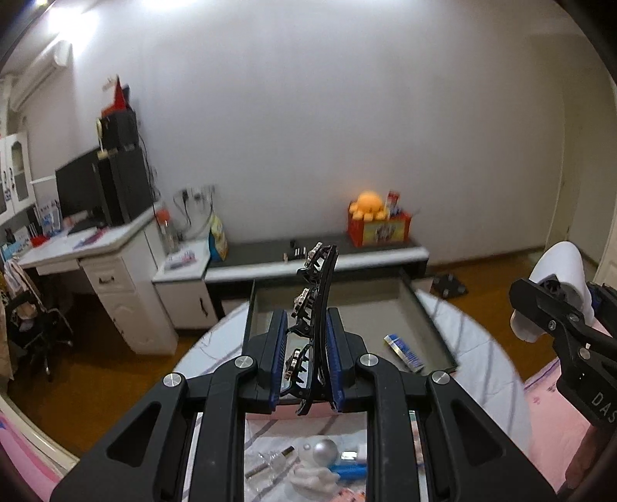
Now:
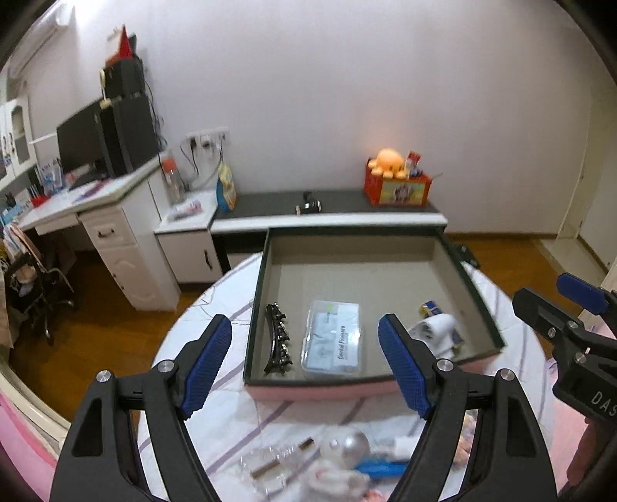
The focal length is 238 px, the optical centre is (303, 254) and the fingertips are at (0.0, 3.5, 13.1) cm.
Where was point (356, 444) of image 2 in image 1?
[325, 448]
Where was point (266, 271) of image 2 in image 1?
[253, 318]
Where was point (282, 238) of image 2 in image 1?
[265, 290]
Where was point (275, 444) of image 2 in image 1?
[263, 452]
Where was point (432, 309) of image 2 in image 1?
[394, 340]
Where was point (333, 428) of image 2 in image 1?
[309, 439]
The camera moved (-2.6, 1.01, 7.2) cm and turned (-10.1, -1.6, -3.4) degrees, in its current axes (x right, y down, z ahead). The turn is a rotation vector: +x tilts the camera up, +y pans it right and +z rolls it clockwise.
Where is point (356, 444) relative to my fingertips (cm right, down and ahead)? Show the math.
Match in image 1: (325, 448)
Lens distortion: too large to triangulate
Depth by eye ~ 14.6 cm
Right of the camera ~ 4.5 cm
Down from the camera ~ 15.7 cm
Offset = (right, down, depth) - fingertips = (4.5, 15.7, 14.6) - (0.0, 3.5, 13.1) = (4.5, 12.2, 1.5) cm
Is that point where the fingertips would close? no
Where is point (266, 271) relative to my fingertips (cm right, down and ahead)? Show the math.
Match in image 1: (253, 318)
Lens distortion: small
Corrected for the turn = (253, 318) rotated by (10.1, 1.6, 3.4) degrees = (259, 272)
Shift in x = 259 - 266 = -7 px, too small to triangulate
Depth by eye ~ 30.9 cm
Right of the camera = (x - centre x) * depth / focal length = (266 - 303) * 30.9 / 238 = -4.8 cm
Down from the camera = (y - centre y) * depth / focal length = (271 - 254) * 30.9 / 238 = 2.2 cm
Offset = (right, down, depth) - fingertips = (-4.8, 2.2, 30.9) - (0.0, 3.5, 13.1) = (-4.8, -1.3, 17.8) cm
Is that point where the fingertips would close? no
